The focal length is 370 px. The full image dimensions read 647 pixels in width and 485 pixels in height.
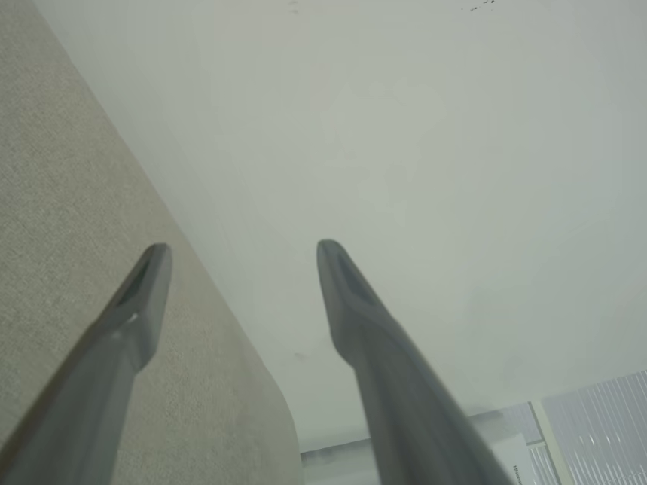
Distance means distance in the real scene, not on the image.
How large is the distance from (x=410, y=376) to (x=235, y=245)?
2.230 feet

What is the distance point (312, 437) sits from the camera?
123.4 centimetres

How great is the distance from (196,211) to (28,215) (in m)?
0.461

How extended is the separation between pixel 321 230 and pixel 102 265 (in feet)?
1.687

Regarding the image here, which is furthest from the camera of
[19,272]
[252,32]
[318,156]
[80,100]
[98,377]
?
[318,156]

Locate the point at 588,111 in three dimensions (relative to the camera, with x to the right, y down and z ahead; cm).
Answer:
(47.6, -23.8, 72.5)

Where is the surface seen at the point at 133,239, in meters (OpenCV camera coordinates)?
(-0.177, -0.002, 0.323)

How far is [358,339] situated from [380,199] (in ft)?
2.197

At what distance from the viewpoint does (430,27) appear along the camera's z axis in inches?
22.53

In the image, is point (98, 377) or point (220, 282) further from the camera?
point (220, 282)

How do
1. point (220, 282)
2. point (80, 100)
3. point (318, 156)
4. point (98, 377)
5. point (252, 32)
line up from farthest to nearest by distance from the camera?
point (220, 282) → point (318, 156) → point (252, 32) → point (80, 100) → point (98, 377)

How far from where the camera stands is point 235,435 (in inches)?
16.06

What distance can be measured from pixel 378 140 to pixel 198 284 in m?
0.404

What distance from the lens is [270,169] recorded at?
0.644 meters

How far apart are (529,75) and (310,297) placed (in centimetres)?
58.3

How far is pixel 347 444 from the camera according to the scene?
4.144 ft

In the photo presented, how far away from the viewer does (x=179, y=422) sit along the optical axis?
0.996 feet

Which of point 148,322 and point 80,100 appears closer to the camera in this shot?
point 148,322

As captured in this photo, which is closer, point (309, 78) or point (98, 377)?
point (98, 377)

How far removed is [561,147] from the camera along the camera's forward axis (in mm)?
759

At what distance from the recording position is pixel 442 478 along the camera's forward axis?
57 mm

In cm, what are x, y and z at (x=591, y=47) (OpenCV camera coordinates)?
(44.0, -32.3, 65.1)

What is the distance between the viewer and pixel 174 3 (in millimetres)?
465
